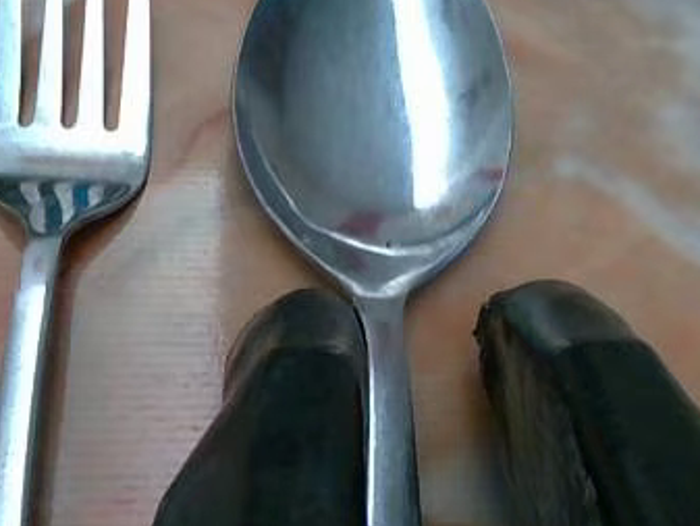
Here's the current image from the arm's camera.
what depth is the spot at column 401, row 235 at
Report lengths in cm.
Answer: 12.0cm
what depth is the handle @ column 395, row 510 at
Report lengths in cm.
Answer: 9.6cm
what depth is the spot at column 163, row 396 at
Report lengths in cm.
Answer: 10.0cm
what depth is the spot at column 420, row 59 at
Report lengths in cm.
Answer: 12.4cm
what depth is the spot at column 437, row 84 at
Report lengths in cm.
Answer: 12.4cm
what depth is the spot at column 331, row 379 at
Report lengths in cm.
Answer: 8.6cm
